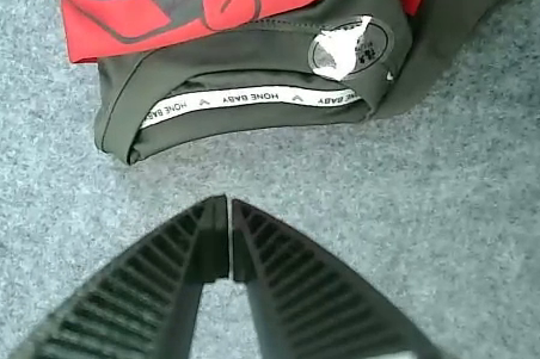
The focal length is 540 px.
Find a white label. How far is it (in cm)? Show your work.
Position in the image: (185, 103)
Opposite edges: (148, 112), (351, 89)
Size in pixels = √((351 − 148)² + (112 − 89)²) = 204 px
Physical size ≈ 9.7 cm
Depth = focal length × physical size / size in pixels = 540 × 9.7 / 204 = 25.7 cm
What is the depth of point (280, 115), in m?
0.25
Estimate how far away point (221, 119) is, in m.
0.26
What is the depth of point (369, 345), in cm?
8.6
